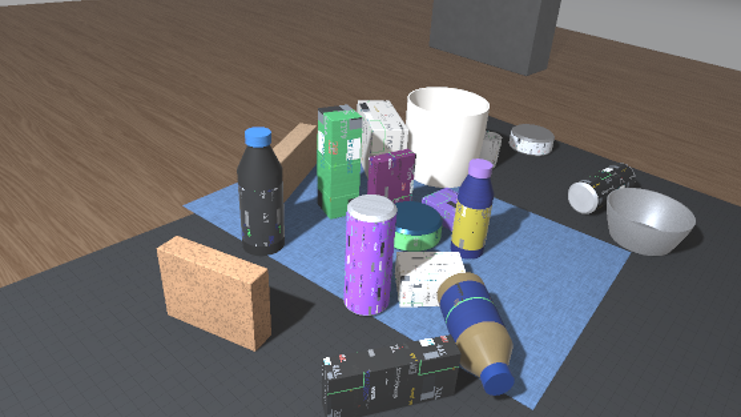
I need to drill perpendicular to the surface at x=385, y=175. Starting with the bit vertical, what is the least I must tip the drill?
about 90 degrees
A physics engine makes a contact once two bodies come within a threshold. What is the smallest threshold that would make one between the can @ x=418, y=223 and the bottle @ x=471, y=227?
about 1.6 cm
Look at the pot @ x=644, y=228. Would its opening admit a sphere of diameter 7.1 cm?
yes
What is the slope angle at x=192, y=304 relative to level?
about 90 degrees
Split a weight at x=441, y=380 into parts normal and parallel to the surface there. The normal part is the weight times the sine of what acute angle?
about 0 degrees
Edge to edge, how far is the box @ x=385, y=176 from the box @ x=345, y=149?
about 1.5 cm
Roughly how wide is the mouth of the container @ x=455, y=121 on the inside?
about 13.0 cm
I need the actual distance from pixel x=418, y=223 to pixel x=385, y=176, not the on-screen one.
about 8.3 cm
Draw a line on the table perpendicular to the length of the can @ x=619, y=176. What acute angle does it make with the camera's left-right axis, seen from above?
about 49 degrees
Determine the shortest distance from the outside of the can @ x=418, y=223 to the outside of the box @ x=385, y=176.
about 0.9 cm
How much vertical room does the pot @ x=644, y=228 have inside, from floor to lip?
about 5.0 cm
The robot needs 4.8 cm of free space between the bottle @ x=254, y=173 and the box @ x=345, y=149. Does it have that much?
yes
